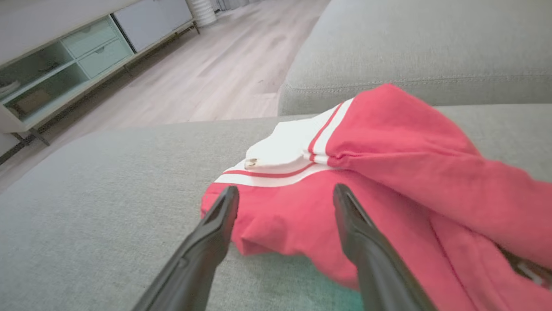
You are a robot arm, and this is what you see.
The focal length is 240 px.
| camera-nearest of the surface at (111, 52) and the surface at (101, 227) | surface at (101, 227) |
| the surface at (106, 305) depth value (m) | 0.165 |
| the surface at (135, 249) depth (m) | 0.196 |
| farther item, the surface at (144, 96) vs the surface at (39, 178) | surface at (144, 96) |
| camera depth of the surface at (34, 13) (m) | 1.648 |
